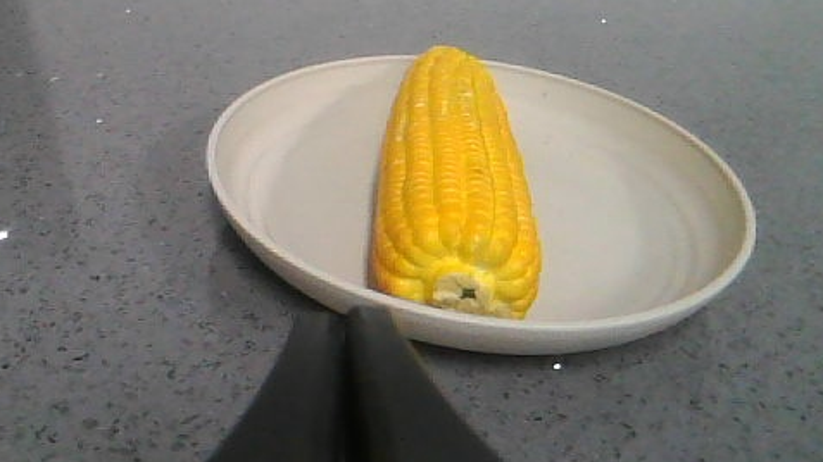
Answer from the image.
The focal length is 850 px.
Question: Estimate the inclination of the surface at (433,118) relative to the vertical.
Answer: 70 degrees.

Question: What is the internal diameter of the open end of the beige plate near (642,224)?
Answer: 19 cm.

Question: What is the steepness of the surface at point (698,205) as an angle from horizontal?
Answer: 42 degrees.

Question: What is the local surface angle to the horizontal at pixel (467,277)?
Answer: 58 degrees.

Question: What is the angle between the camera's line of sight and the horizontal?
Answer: 33 degrees.

